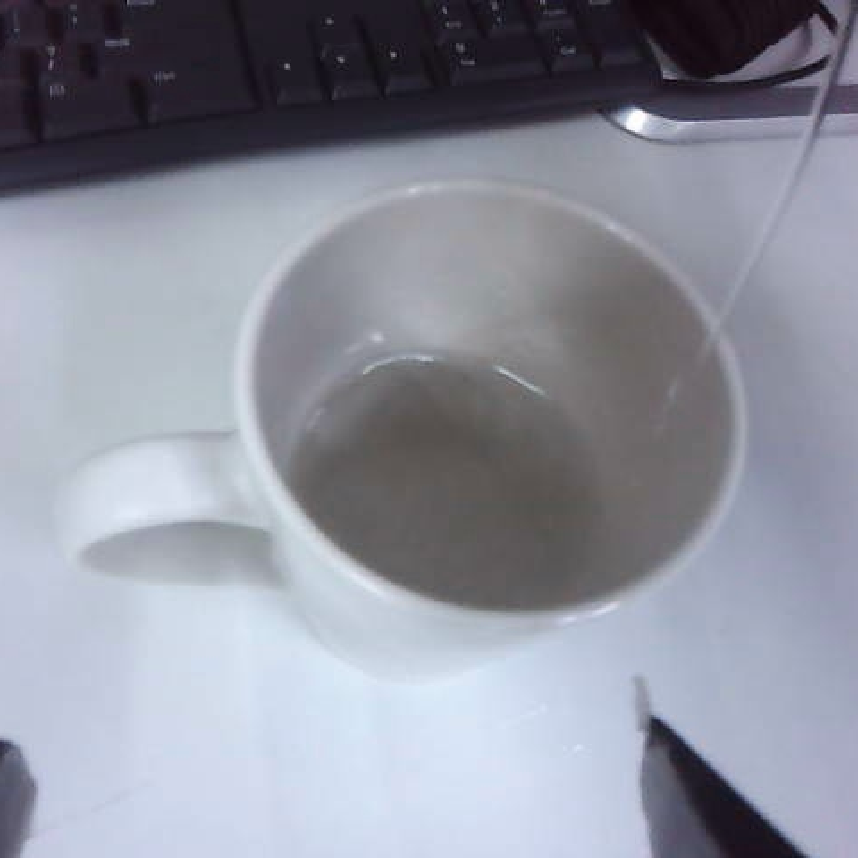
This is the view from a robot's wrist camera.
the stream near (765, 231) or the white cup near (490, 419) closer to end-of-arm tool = the white cup
